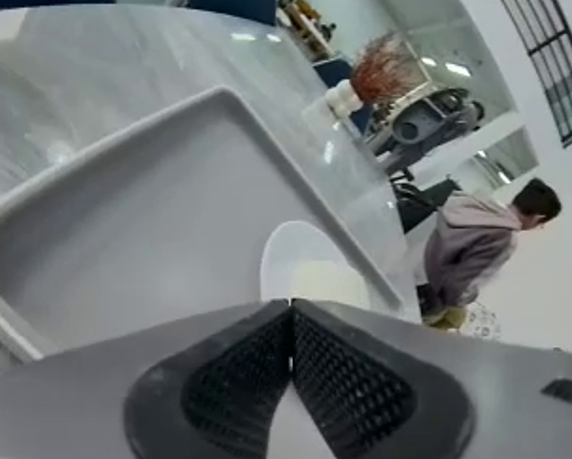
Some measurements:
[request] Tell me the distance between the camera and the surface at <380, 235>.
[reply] 54.0 cm
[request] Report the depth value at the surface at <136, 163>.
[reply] 15.4 cm
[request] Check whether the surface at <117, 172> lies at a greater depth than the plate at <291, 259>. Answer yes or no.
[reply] No
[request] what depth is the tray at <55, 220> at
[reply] 10.6 cm
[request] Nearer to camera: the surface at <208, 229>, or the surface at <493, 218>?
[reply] The surface at <208, 229>
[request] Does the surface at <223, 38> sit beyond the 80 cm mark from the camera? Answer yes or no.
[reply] No
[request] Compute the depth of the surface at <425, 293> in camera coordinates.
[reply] 124.4 cm
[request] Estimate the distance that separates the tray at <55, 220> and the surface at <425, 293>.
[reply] 138.0 cm
